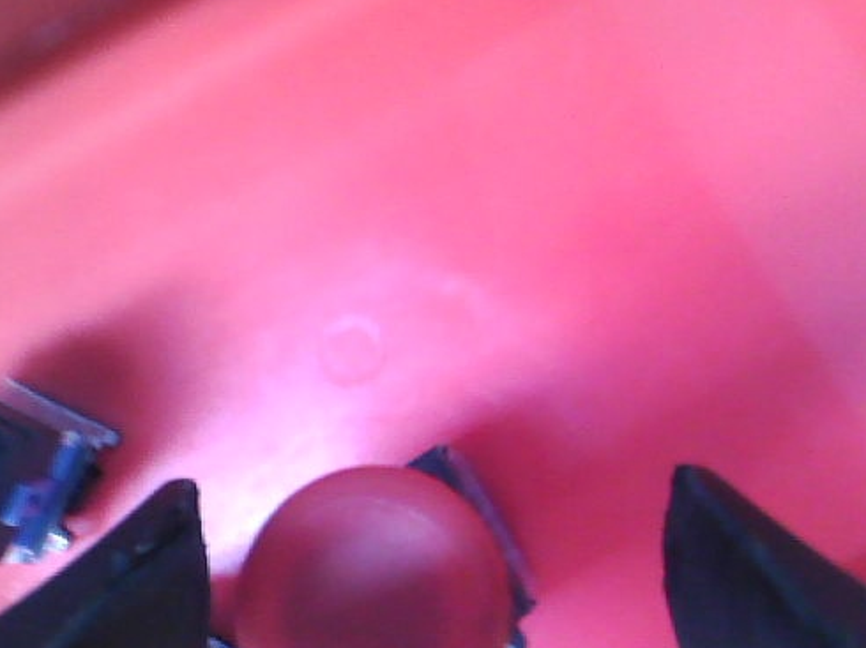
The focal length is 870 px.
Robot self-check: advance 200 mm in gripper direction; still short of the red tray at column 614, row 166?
nope
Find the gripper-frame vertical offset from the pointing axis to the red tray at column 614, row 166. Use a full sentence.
In the wrist camera image, the vertical offset of the red tray at column 614, row 166 from the gripper's pointing line is 30 mm up.
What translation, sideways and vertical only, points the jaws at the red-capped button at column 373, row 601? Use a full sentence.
In the wrist camera view, aligning the jaws with the red-capped button at column 373, row 601 takes a move of 11 mm to the left and 7 mm down.
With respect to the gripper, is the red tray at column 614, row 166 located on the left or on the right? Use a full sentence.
In this image, the red tray at column 614, row 166 sits on the gripper's right.
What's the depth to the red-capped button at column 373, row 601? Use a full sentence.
In camera coordinates, the red-capped button at column 373, row 601 has a depth of 116 mm.
